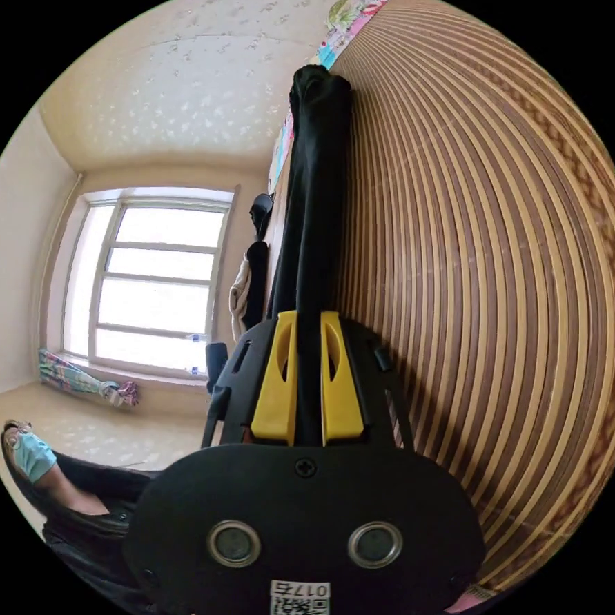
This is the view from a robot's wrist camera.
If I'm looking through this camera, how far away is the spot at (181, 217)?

1.66 m

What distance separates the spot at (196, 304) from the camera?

1.67 m

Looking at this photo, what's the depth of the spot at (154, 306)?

1.53 m

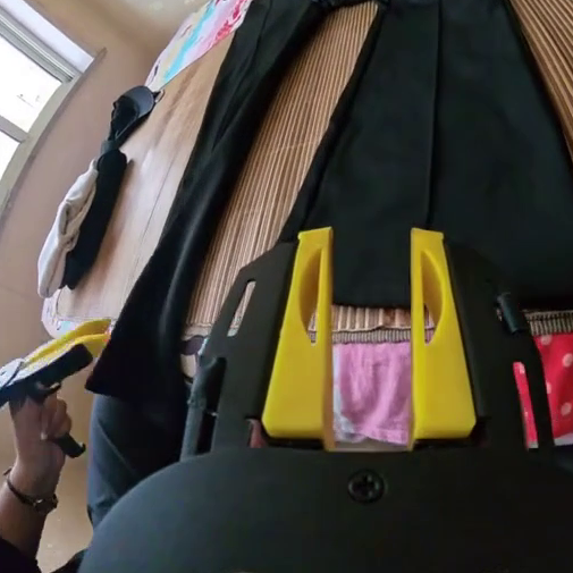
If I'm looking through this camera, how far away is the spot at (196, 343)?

0.37 m

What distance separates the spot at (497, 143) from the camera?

0.20 m

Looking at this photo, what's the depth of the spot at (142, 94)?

0.93 m

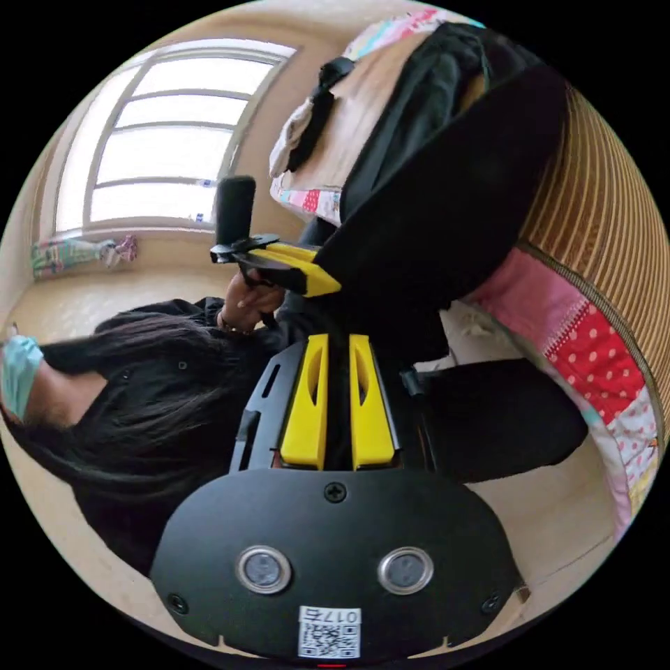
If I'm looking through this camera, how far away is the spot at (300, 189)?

0.53 m

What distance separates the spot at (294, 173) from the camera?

0.58 m

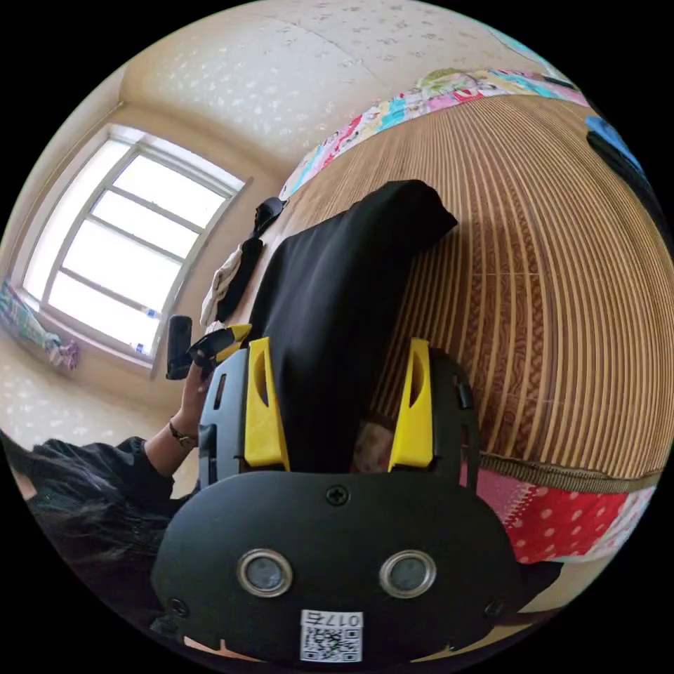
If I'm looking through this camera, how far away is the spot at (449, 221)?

0.16 m

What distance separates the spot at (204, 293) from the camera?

1.38 m

